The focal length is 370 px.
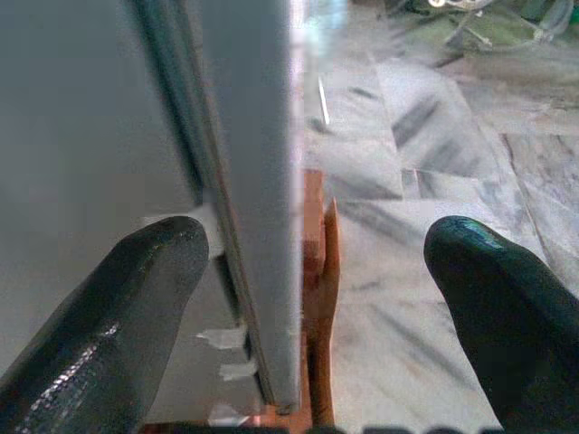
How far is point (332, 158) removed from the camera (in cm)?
111.9

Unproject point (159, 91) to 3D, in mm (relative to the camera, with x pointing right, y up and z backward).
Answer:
(-37, 35, -101)

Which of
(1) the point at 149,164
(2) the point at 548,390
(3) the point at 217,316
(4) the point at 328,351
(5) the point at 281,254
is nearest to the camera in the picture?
(2) the point at 548,390

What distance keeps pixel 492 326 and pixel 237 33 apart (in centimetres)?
8.9

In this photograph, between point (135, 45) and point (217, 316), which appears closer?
point (135, 45)

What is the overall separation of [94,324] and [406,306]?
33.34 inches

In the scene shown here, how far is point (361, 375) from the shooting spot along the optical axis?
0.735 meters

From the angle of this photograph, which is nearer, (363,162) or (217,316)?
(217,316)

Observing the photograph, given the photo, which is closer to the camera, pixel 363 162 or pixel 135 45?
pixel 135 45

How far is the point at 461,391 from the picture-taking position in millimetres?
722

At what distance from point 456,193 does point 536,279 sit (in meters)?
1.075

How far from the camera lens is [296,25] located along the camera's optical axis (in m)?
0.094

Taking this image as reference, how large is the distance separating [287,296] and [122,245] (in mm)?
151

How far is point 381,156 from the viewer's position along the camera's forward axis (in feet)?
3.724

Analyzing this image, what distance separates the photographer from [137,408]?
6.9cm

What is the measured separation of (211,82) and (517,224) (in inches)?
42.81

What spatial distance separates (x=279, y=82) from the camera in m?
0.105

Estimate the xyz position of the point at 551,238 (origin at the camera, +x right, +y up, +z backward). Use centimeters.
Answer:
(68.1, -5.6, -96.2)

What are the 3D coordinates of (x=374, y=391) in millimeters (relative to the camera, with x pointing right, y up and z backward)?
(160, -341, -719)

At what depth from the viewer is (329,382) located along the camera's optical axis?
65.9 centimetres

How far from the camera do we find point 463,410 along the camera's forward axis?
70.1cm

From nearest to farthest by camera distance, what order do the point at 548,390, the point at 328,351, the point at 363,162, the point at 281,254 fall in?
the point at 548,390 → the point at 281,254 → the point at 328,351 → the point at 363,162

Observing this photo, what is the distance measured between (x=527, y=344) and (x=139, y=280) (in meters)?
0.070
